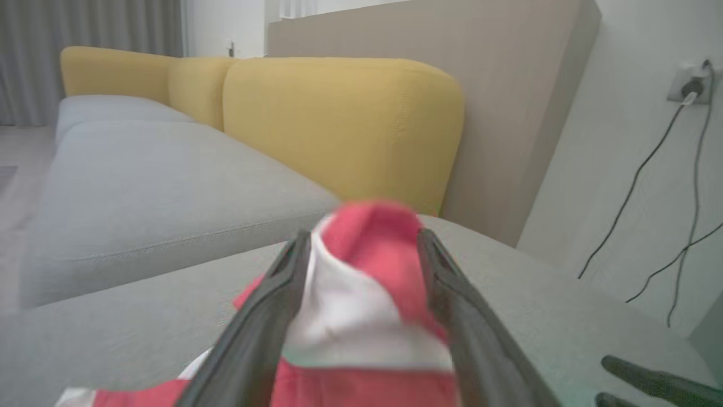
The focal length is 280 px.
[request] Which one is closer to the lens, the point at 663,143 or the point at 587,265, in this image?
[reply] the point at 663,143
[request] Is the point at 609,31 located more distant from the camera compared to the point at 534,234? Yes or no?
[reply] no
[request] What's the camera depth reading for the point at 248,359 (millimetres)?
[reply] 60 mm
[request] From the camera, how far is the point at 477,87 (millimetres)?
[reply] 758 mm
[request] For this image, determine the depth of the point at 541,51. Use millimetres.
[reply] 641 mm
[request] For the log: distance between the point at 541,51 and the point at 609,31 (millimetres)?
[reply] 281 mm
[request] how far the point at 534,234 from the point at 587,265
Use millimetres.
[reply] 176 mm
